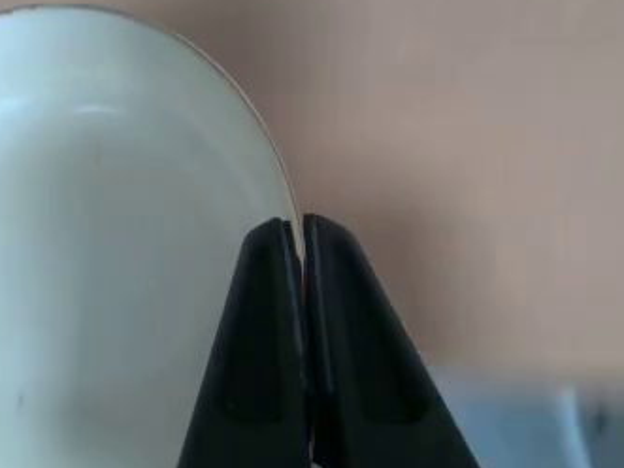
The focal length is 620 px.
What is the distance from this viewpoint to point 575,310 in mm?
165

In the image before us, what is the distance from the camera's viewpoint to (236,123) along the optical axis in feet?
0.452

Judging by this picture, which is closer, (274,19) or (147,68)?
(147,68)

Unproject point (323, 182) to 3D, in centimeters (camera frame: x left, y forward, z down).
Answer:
(-0.3, 18.8, -1.5)

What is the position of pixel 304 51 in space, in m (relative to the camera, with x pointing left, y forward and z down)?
(0.003, 0.205, -0.059)

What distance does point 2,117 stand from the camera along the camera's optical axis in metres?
0.158

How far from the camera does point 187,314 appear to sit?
149 mm

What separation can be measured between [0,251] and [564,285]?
14.9 centimetres

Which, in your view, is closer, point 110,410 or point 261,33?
point 110,410

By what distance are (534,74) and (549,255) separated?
0.056 metres

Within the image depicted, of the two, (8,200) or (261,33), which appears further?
(261,33)

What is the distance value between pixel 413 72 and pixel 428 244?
0.056 metres

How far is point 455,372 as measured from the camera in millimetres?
164

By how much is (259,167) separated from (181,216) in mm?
28

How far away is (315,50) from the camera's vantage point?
0.673ft

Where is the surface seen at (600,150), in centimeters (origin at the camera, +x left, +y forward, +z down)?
(-7.9, 17.9, -2.3)

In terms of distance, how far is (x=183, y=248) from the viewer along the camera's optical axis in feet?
0.494

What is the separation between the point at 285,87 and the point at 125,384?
0.106m

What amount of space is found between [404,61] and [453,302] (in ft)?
0.256

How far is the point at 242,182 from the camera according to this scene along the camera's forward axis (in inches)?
5.64

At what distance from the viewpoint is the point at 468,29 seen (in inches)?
7.84
